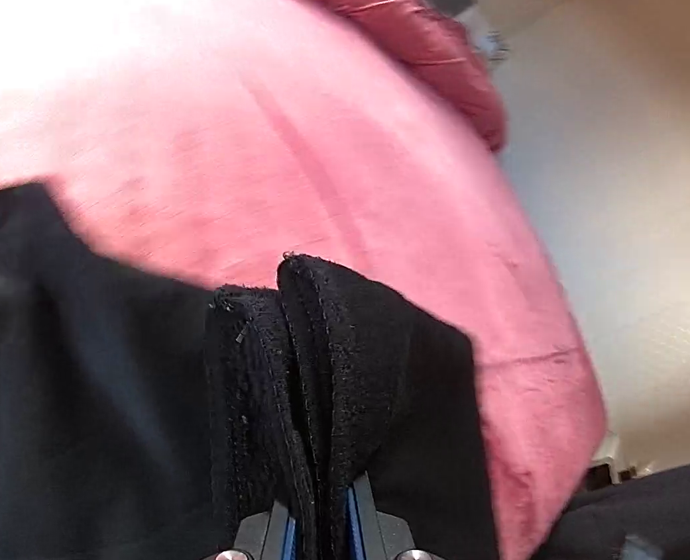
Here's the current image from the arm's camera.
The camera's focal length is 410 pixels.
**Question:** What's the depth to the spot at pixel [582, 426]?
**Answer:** 777 mm

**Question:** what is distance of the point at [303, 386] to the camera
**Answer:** 106 mm

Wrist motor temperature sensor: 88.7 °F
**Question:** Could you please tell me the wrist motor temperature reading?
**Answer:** 88.7 °F

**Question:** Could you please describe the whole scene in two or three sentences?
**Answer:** A gripper at the bottom of the view is holding a folded piece of black fabric, with more dark fabric spread out around it. Behind it is a large, soft-looking pink surface, with a shiny, darker reddish-pink material along its upper edge. A plain pale beige area fills the right side, and the upper left is very brightly lit.

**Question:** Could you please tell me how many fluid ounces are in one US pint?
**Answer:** There are 16 US fluid ounces in one US pint.

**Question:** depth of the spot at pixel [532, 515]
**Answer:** 441 mm

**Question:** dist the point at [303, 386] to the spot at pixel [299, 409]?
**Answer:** 6 mm

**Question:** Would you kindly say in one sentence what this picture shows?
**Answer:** The picture shows a gripper pinching black fabric in front of a large pink, soft-looking surface.

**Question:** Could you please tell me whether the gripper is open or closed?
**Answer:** Mostly closed, pinching fabric

